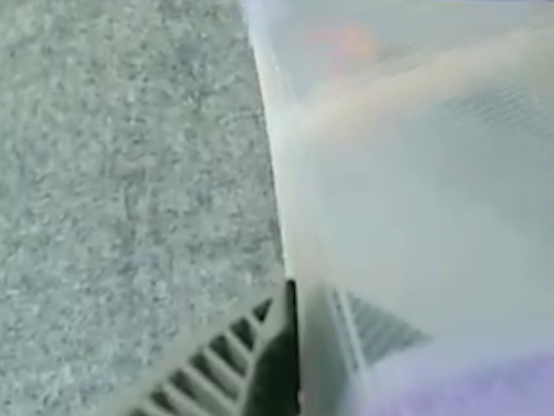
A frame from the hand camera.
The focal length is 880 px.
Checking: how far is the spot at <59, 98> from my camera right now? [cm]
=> about 30 centimetres
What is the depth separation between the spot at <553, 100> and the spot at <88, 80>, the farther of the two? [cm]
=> about 8 centimetres
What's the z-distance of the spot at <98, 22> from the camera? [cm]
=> about 30 centimetres
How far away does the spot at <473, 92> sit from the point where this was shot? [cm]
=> about 22 centimetres
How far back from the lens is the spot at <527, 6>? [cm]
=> about 27 centimetres
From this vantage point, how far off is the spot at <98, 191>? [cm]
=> about 29 centimetres
